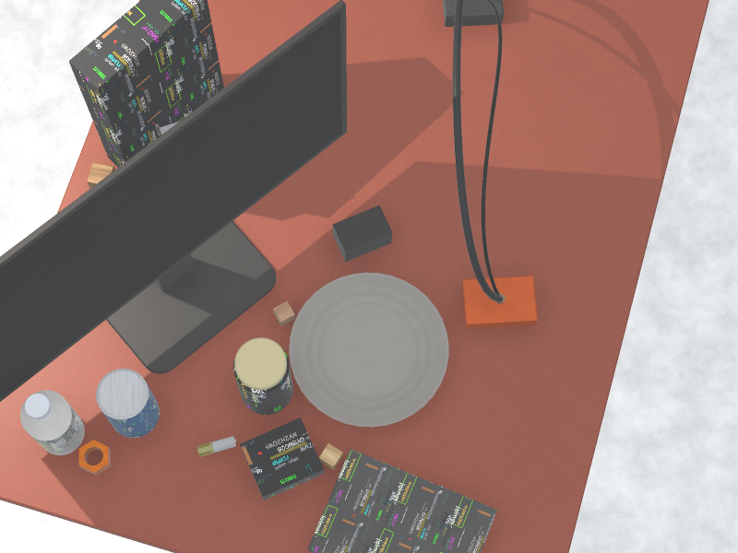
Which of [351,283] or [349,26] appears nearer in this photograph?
[351,283]

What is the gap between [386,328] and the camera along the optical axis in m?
2.030

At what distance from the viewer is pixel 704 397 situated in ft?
9.504

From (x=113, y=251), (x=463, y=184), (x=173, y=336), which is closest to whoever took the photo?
(x=113, y=251)

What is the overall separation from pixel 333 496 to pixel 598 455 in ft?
3.392

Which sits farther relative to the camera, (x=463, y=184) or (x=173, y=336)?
(x=173, y=336)

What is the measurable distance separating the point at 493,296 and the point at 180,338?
0.426 metres

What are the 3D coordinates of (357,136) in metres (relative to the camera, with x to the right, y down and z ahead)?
(-0.016, -0.198, 2.120)

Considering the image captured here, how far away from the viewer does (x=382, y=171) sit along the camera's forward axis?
2.104m

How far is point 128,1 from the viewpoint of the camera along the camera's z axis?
10.315 feet

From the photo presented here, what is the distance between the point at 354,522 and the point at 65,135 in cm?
140.0

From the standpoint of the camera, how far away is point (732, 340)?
2.933 meters

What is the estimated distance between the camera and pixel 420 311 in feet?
6.652

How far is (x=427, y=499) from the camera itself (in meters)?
1.949

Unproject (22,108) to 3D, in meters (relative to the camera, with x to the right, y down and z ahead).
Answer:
(-0.711, -0.346, 3.067)

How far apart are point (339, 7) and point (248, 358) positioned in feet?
1.522

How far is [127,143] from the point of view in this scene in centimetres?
198.3

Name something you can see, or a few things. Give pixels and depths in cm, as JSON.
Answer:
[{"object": "box", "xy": [148, 73], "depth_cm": 187.4}, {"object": "bottle", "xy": [52, 422], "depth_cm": 185.7}]
